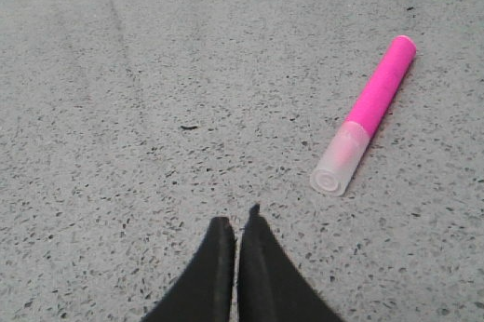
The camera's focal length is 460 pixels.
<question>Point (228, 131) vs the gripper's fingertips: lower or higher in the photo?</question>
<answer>In the photo, point (228, 131) appears higher than the gripper's fingertips.</answer>
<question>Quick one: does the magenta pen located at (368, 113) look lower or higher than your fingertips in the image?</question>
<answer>The magenta pen located at (368, 113) is higher in the image.</answer>
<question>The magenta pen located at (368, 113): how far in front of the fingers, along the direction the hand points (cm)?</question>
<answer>The magenta pen located at (368, 113): 11.2 cm.</answer>
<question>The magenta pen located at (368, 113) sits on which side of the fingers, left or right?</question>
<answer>Right for the magenta pen located at (368, 113).</answer>
